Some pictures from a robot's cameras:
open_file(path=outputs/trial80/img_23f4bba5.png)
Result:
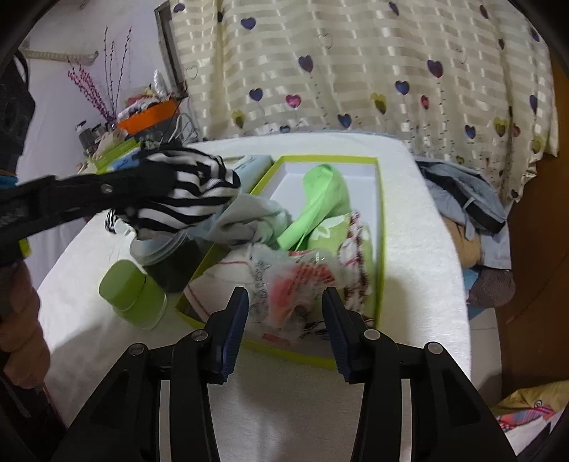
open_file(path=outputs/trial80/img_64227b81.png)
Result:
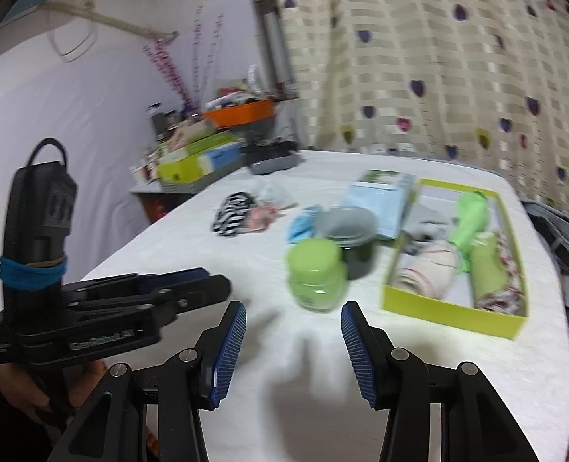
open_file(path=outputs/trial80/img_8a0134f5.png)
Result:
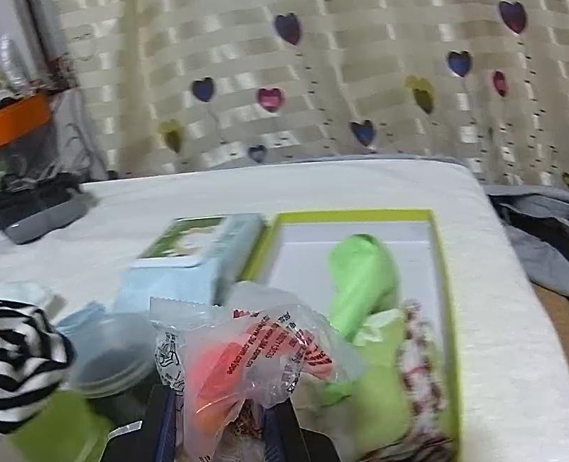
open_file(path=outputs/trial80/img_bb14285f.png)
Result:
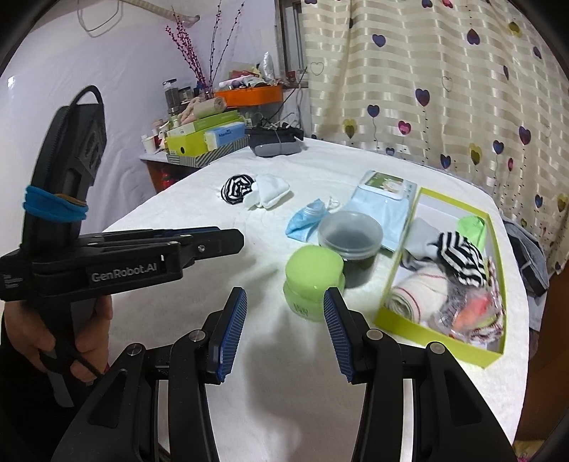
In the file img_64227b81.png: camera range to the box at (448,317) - 175 millimetres
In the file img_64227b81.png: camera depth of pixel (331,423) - 138 millimetres
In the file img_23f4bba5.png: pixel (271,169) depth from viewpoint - 310 millimetres
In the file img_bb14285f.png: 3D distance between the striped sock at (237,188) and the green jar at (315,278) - 269 millimetres
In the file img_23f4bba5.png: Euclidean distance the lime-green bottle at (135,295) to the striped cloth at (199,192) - 124 millimetres
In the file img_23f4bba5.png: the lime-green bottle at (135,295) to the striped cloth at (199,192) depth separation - 45 millimetres
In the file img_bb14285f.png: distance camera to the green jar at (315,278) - 178 millimetres
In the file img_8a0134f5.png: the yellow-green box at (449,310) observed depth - 276 millimetres
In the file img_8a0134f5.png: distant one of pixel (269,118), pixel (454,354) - pixel (269,118)
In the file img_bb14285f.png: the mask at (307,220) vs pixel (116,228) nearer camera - the mask at (307,220)
